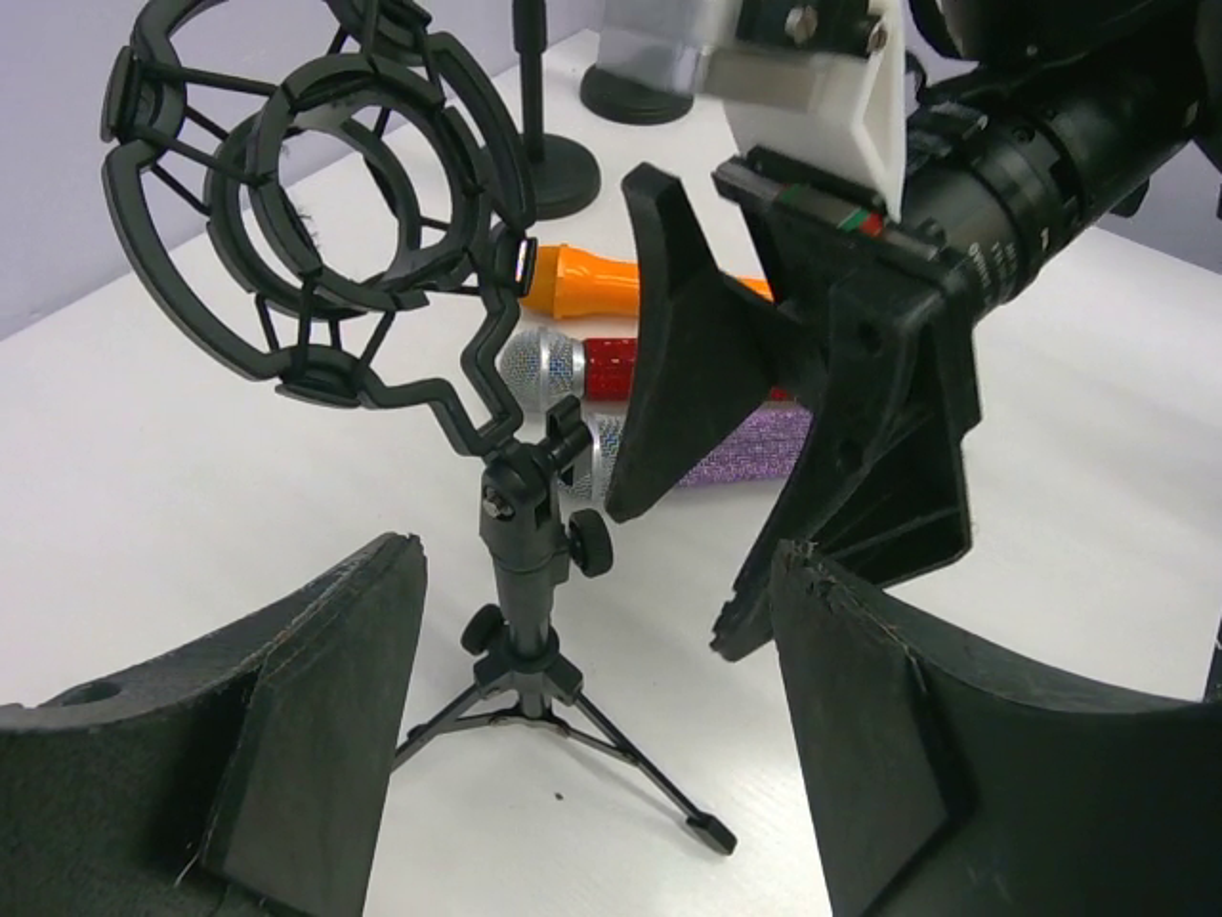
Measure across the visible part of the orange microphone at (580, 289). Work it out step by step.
Physical span ≈ 4.3 cm
Edges: (580, 251), (580, 316)
Span in pixels = 316 − 251 = 65 px
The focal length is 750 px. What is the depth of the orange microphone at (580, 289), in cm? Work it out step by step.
Depth = focal length × physical span ÷ span in pixels = 750 × 4.3 ÷ 65 = 49.6 cm
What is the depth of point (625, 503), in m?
0.268
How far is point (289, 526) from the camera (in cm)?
41.1
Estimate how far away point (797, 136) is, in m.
0.182
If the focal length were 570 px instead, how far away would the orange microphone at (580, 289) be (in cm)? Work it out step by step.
Depth = focal length × physical span ÷ span in pixels = 570 × 4.3 ÷ 65 = 37.7 cm
